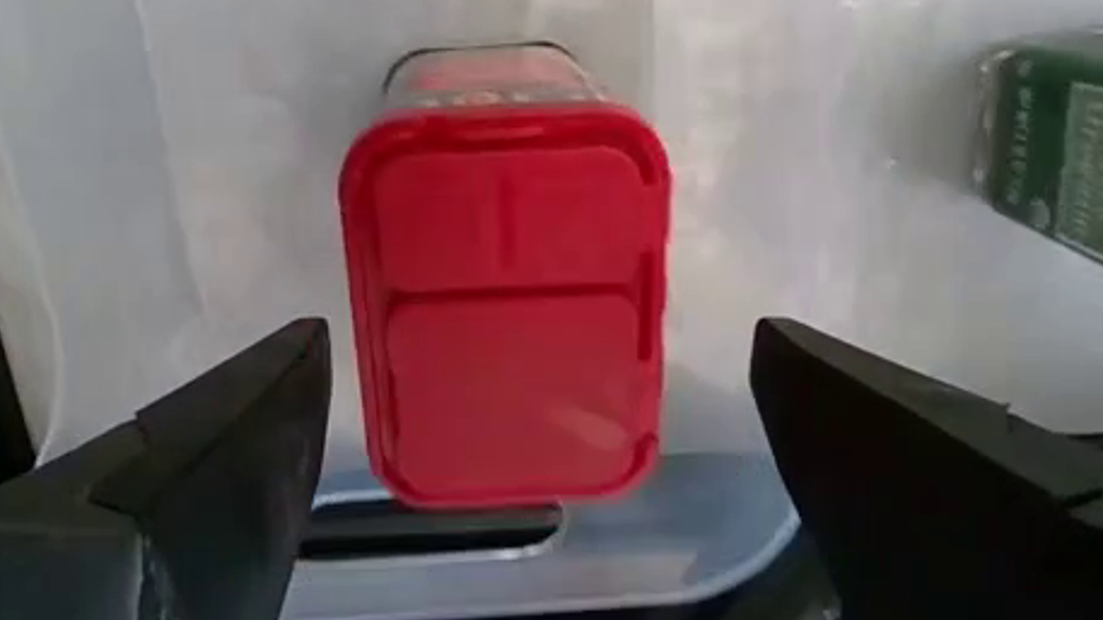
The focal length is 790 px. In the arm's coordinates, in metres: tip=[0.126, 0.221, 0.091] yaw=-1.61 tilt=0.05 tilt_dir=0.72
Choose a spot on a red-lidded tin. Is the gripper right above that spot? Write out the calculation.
Red-lidded tin: pixel (505, 170)
Going straight down, the gripper lands at: (540, 331)
Error right in the image ≈ -0.005 m
Error up in the image ≈ 0.025 m
Image right, in the arm's axes = (cos(yaw), sin(yaw)) = (cos(-1.61), sin(-1.61)) = (-0.039, -0.999)
Image up, in the arm's axes = (-sin(yaw), cos(yaw)) = (0.999, -0.039)
Move = error right × image right + error up × image up = -0.005 × (-0.039, -0.999) + 0.025 × (0.999, -0.039) = (0.025, 0.004) m
Target = tip + move = (0.126, 0.221) + (0.025, 0.004) = (0.151, 0.225) m
Distance to move = √(0.025² + 0.004²) = 0.025 m
Lined up (within 0.02 m)? 0.025 ≥ 0.02, so no
